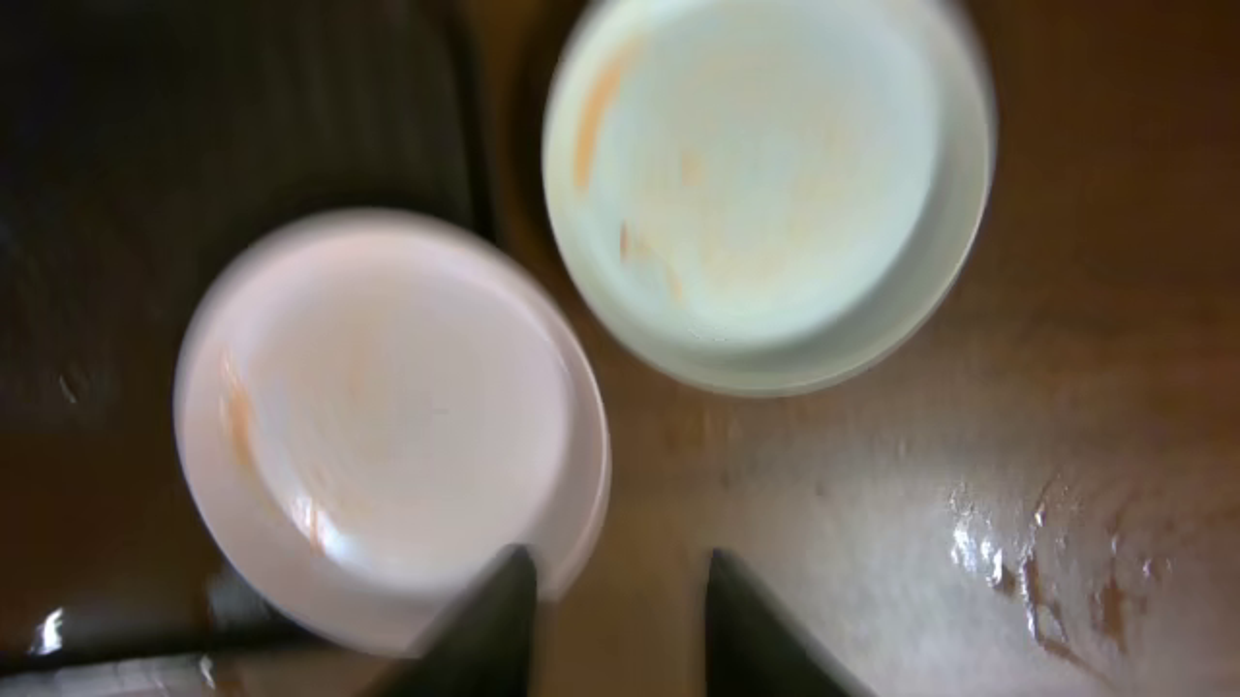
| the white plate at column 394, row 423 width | 19 cm |
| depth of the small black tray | 28 cm |
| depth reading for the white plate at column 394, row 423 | 29 cm |
